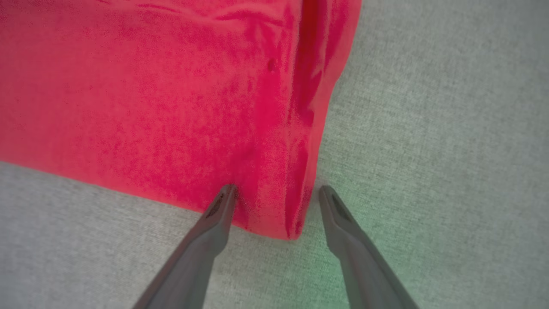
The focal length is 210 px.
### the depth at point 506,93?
10.8 cm.

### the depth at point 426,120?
10.5 cm.

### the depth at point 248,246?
10.0 cm.

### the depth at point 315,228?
10.1 cm.

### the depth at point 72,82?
9.7 cm.

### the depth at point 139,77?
9.7 cm.

